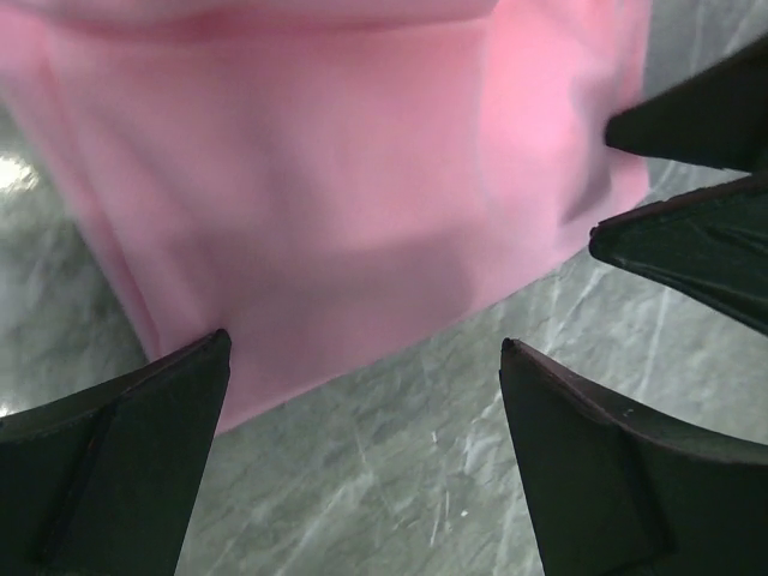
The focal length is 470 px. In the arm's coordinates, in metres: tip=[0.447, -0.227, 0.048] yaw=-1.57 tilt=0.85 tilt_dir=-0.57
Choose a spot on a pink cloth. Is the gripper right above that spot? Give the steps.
Pink cloth: at (321, 179)
Spot straight below the gripper: (326, 325)
Gap right in the picture ≈ -0.004 m
Gap up in the picture ≈ 0.052 m
Picture right, in the arm's axes = (cos(yaw), sin(yaw)) = (cos(-1.57), sin(-1.57)) = (0.001, -1.000)
Picture up, in the arm's axes = (-sin(yaw), cos(yaw)) = (1.000, 0.001)
Move = gap right × picture right + gap up × picture up = -0.004 × (0.001, -1.000) + 0.052 × (1.000, 0.001) = (0.052, 0.004) m
Target = tip + move = (0.447, -0.227) + (0.052, 0.004) = (0.499, -0.223) m
Length of the move = √(0.052² + 0.004²) = 0.052 m
Lined up (within 0.02 m)? 0.052 ≥ 0.02, so no
